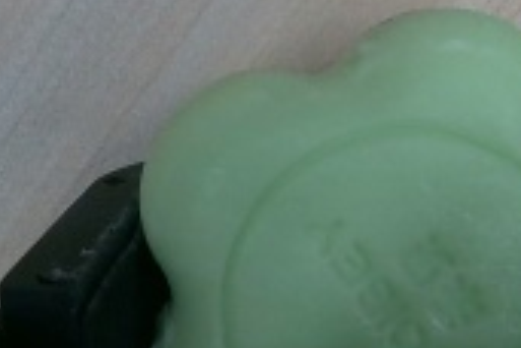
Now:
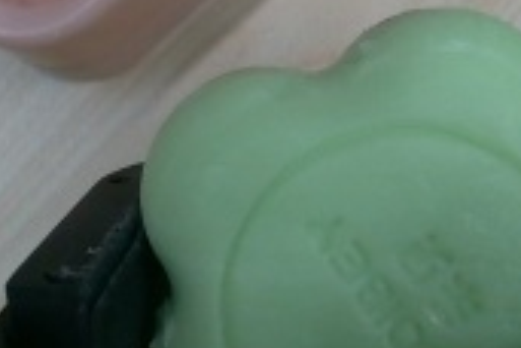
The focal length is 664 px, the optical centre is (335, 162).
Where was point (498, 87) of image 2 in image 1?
moved
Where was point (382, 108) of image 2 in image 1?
moved
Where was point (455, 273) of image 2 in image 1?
moved
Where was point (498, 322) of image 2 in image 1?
moved
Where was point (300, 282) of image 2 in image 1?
moved
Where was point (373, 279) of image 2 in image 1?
moved
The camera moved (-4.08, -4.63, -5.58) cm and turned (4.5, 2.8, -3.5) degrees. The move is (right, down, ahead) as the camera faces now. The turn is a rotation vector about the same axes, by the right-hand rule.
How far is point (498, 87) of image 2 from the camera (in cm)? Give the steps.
In image 1: it moved, so can't triangulate
Depth ≈ 7.2 cm
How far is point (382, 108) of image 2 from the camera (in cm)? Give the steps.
In image 1: it moved, so can't triangulate
Depth ≈ 7.1 cm
